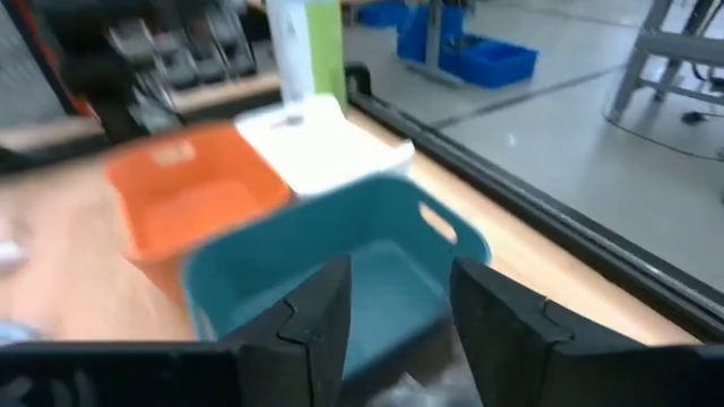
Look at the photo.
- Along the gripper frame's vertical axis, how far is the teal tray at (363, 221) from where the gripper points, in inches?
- Down 3.3 inches
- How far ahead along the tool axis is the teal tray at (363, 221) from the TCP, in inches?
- 9.2 inches
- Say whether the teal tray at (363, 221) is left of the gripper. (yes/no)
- Yes
